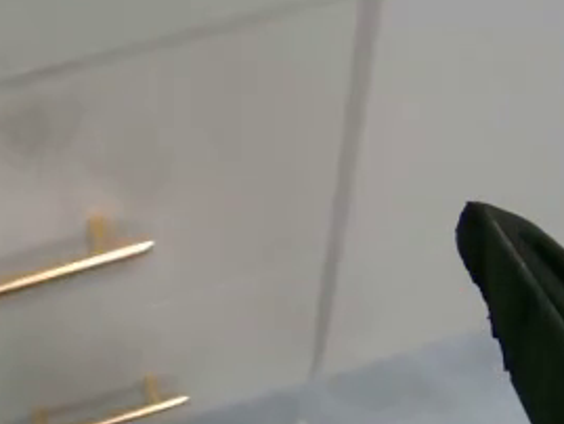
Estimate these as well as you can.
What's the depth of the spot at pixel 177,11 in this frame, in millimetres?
294
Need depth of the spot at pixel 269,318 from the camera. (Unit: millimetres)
518
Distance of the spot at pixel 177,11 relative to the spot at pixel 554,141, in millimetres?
283
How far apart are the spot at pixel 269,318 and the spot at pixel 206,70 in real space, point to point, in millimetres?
245
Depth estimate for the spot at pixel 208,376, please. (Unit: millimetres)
573
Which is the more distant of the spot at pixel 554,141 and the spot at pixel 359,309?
spot at pixel 359,309
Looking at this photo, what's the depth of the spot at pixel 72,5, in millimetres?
272
